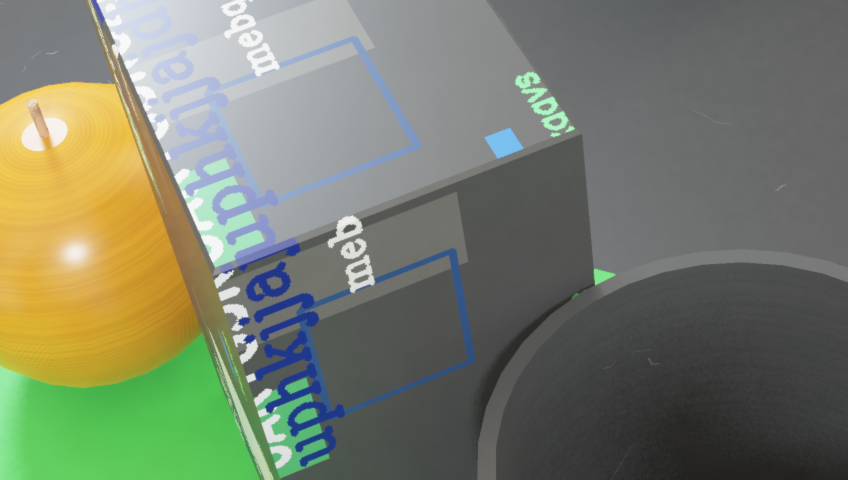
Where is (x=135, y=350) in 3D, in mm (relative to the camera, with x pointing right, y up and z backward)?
(-68, -26, -419)

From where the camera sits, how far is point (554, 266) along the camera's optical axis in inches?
11.93

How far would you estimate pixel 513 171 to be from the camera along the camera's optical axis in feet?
0.928

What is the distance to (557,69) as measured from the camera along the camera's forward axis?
158.4 centimetres

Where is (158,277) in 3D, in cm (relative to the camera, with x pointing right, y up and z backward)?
(-6.1, -0.9, -41.1)

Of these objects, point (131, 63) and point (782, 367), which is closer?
point (131, 63)

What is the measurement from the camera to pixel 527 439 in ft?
1.019

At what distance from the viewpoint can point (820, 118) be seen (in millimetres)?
1503

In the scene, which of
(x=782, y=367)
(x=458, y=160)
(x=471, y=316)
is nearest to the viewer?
(x=458, y=160)

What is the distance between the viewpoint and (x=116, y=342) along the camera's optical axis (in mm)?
415

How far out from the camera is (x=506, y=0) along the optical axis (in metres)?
1.655

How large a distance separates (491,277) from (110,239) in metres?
0.135

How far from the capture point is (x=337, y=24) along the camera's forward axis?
307mm

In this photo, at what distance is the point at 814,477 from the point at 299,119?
0.130 m

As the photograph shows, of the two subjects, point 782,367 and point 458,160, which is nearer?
point 458,160

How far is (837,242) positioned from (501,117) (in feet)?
3.832

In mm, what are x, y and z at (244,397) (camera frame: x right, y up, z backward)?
(-33, -29, -331)

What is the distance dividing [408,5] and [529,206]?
4.4 centimetres

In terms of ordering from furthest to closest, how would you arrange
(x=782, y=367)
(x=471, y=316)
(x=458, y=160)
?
(x=782, y=367)
(x=471, y=316)
(x=458, y=160)

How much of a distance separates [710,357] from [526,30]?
4.311 ft

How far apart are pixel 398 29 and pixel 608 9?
4.420 ft

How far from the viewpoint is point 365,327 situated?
29.5cm
